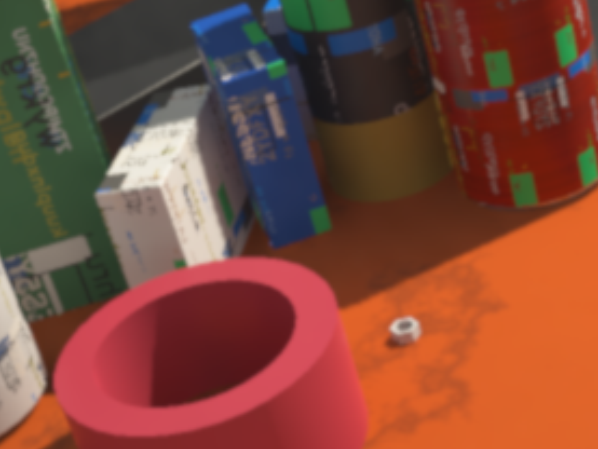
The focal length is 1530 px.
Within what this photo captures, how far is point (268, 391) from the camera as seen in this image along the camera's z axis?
1.668ft

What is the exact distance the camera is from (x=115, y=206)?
616 millimetres

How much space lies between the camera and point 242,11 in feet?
2.30

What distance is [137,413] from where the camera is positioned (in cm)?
51.7

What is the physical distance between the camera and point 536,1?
1.991 feet

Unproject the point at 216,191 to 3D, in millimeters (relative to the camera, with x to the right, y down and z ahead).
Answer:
(-36, -15, 666)

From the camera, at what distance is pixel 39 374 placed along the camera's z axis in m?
0.62

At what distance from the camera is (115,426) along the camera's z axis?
513mm

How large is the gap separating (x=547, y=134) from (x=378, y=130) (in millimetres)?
78

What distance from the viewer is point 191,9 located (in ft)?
2.81

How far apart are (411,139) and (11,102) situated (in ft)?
0.58

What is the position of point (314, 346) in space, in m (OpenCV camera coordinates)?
(0.005, 0.042, 0.524)

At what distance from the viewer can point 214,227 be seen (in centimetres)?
65.9

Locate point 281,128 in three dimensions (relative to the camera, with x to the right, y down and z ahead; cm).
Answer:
(-0.7, -4.1, 65.6)
